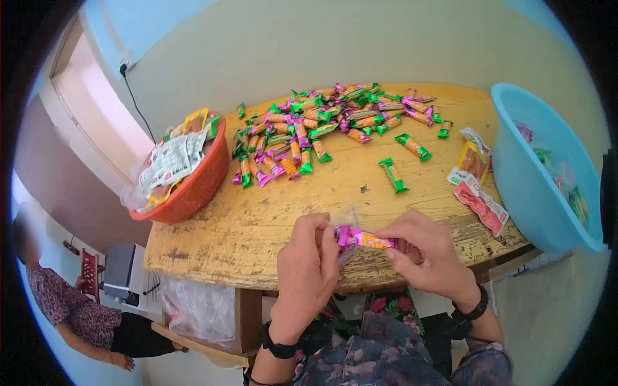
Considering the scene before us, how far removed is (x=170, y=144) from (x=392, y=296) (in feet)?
2.371

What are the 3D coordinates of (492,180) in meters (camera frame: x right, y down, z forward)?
(0.411, -0.045, 0.320)

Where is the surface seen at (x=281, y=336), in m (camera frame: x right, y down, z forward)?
(-0.046, 0.183, 0.218)

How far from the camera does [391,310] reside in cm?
46.9

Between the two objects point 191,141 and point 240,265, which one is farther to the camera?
point 191,141

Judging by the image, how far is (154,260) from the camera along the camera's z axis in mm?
402

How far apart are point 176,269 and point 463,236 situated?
0.627m

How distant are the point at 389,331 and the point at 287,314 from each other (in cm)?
36.3

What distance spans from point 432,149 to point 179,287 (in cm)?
70.2

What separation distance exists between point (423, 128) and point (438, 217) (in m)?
0.258

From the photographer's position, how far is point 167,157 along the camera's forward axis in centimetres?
35.8

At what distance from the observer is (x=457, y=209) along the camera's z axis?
316mm

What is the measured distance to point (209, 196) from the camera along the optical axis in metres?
0.427

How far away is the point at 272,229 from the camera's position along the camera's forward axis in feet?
1.237

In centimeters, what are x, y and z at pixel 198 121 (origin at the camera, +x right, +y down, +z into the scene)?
(-31.6, -21.1, 43.7)

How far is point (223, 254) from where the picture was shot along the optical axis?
0.367 m

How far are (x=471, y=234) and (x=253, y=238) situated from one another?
1.405ft

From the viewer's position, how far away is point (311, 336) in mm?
440

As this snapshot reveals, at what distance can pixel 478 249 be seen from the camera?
0.264m
